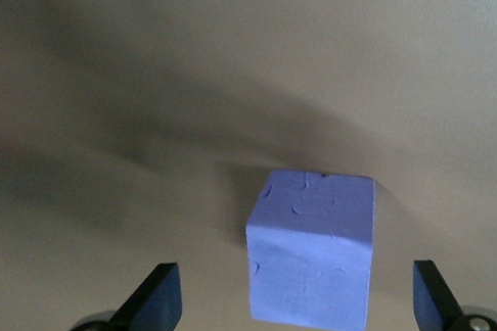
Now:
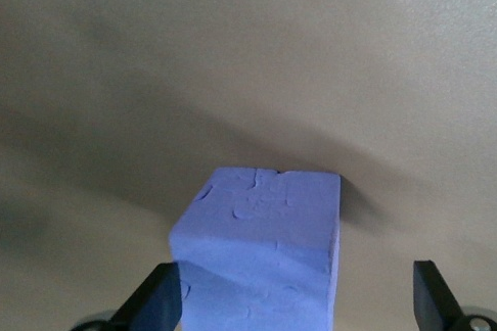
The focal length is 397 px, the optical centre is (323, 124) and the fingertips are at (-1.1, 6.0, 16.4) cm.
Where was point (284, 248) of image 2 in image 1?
[336, 238]
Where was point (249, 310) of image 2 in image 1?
[304, 285]
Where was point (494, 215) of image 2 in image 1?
out of view
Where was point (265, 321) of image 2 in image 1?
[316, 295]
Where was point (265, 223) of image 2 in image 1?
[319, 218]
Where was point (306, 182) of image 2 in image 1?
[347, 185]
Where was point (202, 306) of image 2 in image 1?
[268, 282]
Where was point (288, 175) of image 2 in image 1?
[332, 178]
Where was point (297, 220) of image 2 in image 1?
[344, 216]
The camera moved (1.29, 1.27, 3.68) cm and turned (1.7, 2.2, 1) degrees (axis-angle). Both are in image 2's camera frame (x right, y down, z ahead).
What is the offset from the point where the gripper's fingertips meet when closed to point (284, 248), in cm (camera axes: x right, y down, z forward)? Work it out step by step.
Match in image 1: (336, 238)
Lens distortion: small
Corrected for the turn = (336, 238) rotated by (-1.7, -2.2, -1) degrees = (323, 251)
Disparity in x = 323 - 284 = 39 px
Pixels from centre = 323 - 323 = 0 px
Depth = (focal length * move right - pixels from centre * move ahead) / disparity = (397 * 1.29 - 0 * 3.68) / 39 = (512.13 - 0) / 39 = 512.13 / 39 = 13.1 cm
Right of the camera = (x - centre x) * depth / focal length = (284 - 323) * 13.1 / 397 = -1.3 cm
Down from the camera = (y - centre y) * depth / focal length = (248 - 124) * 13.1 / 397 = 4.1 cm
Offset = (right, down, depth) - fingertips = (-1.3, 4.1, 13.1) - (-1.1, 6.0, 16.4) = (-0.2, -1.9, -3.3) cm
Between the fingers? no
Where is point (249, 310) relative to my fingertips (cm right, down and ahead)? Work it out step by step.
Match in image 1: (304, 285)
Lens distortion: small
Corrected for the turn = (304, 285) rotated by (-1.7, -2.2, -1) degrees = (291, 300)
Disparity in x = 291 - 249 = 42 px
Pixels from centre = 291 - 323 = -32 px
Depth = (focal length * move right - pixels from centre * move ahead) / disparity = (397 * 1.29 - (-32) * 3.68) / 42 = (512.13 - (-117.76)) / 42 = 629.89 / 42 = 15.0 cm
Right of the camera = (x - centre x) * depth / focal length = (249 - 323) * 15.0 / 397 = -2.8 cm
Down from the camera = (y - centre y) * depth / focal length = (310 - 124) * 15.0 / 397 = 7.0 cm
Offset = (right, down, depth) - fingertips = (-2.8, 7.0, 15.0) - (-1.1, 6.0, 16.4) = (-1.7, 1.0, -1.4) cm
Between the fingers? yes
